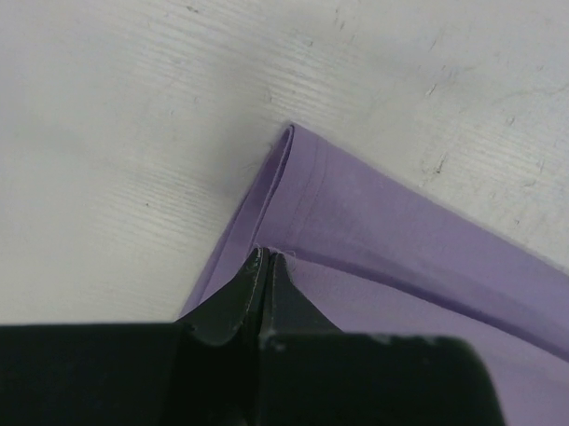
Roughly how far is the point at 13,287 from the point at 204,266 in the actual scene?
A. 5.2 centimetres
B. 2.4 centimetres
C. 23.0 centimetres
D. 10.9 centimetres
D. 10.9 centimetres
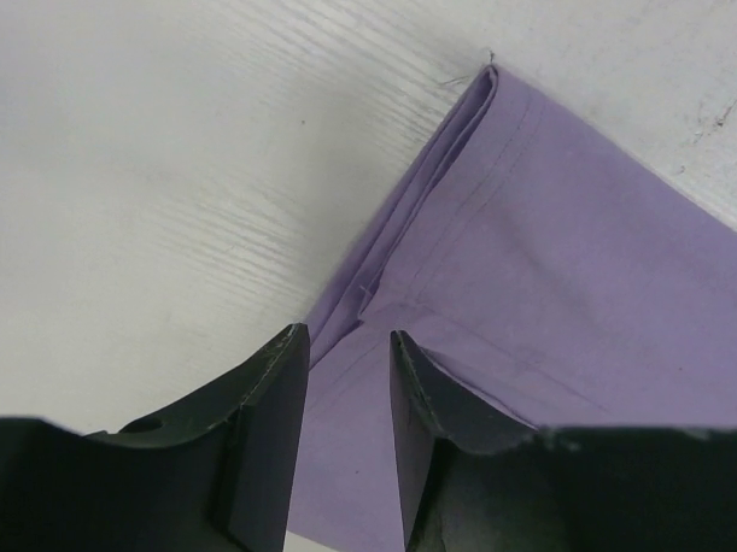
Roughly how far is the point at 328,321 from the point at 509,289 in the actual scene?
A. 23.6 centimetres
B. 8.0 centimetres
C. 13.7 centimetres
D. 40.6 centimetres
B. 8.0 centimetres
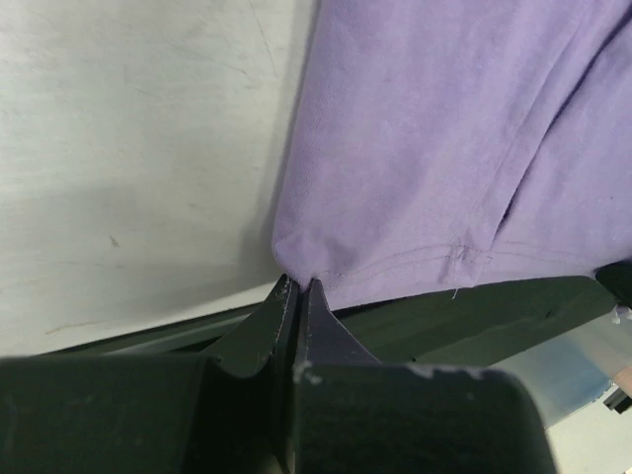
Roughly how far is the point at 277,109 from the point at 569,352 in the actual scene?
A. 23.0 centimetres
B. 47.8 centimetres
B. 47.8 centimetres
